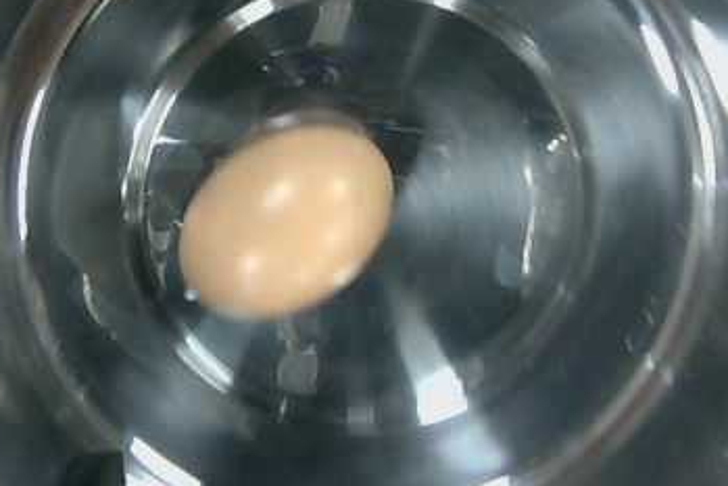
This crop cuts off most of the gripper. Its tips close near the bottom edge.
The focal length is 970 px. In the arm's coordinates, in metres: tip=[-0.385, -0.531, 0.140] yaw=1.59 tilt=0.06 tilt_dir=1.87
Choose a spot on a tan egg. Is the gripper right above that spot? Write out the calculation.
Tan egg: at (284, 226)
Going straight down, the gripper lands at: (362, 288)
Error right in the picture: about -0.021 m
Error up in the picture: about 0.026 m
Picture right, in the arm's axes = (cos(yaw), sin(yaw)) = (cos(1.59), sin(1.59)) = (-0.019, 1.000)
Picture up, in the arm's axes = (-sin(yaw), cos(yaw)) = (-1.000, -0.019)
Move = error right * picture right + error up * picture up = -0.021 * (-0.019, 1.000) + 0.026 * (-1.000, -0.019) = (-0.026, -0.021) m
Target = tip + move = (-0.385, -0.531) + (-0.026, -0.021) = (-0.411, -0.552) m
Distance to move = sqrt((-0.026)^2 + (-0.021)^2) = 0.033 m
Lined up (within 0.02 m)? 0.033 >= 0.02, so no
